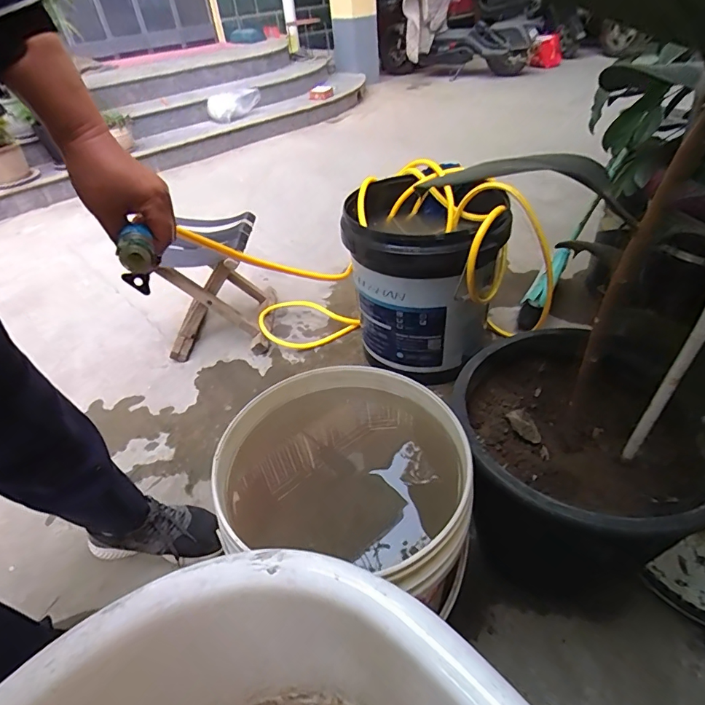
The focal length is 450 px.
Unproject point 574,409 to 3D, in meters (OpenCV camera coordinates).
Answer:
(0.328, 0.084, 0.657)

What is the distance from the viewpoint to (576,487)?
594 millimetres

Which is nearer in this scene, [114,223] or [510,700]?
[510,700]

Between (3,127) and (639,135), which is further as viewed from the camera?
(3,127)

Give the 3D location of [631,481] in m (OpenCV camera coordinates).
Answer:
(0.367, 0.169, 0.587)

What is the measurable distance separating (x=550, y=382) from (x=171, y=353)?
100.4 cm

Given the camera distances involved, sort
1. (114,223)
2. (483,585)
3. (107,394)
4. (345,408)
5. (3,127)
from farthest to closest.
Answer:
1. (3,127)
2. (107,394)
3. (483,585)
4. (345,408)
5. (114,223)

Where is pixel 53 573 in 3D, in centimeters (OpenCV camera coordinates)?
(-55.6, 41.1, 82.9)

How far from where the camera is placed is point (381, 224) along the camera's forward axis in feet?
3.741

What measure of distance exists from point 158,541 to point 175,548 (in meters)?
0.034

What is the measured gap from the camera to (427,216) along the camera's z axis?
114.3cm

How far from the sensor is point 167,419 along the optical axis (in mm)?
1108

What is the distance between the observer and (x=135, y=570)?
818 mm

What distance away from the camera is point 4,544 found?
2.885 feet

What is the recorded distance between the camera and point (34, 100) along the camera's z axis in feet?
1.274

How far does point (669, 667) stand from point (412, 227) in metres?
0.967

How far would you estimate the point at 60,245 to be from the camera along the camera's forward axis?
2.070m

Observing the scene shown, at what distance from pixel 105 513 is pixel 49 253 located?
1.744m

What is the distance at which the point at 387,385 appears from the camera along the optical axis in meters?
0.617

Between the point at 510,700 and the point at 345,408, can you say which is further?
the point at 345,408

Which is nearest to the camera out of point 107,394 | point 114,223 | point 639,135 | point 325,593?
point 325,593

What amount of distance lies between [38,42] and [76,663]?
0.490 meters

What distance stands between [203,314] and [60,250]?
1235mm
